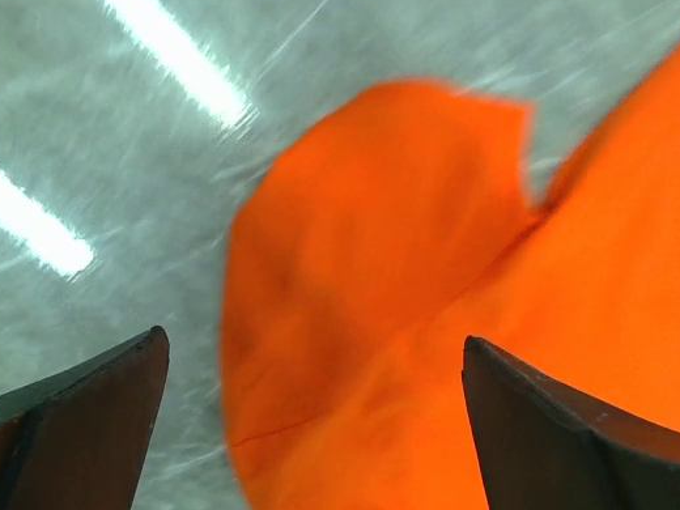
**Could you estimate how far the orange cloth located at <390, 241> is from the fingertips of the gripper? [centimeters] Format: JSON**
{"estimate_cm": 13.4}

